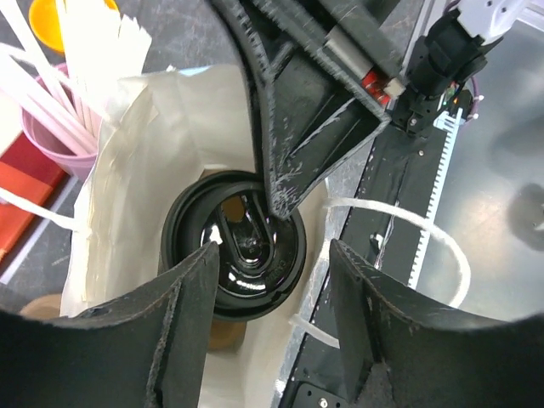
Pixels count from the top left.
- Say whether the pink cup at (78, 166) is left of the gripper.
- Yes
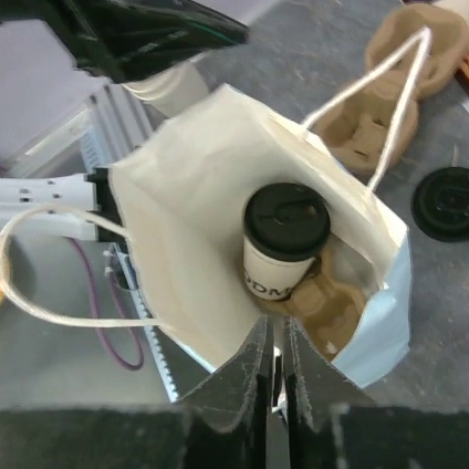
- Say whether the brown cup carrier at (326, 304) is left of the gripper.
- No
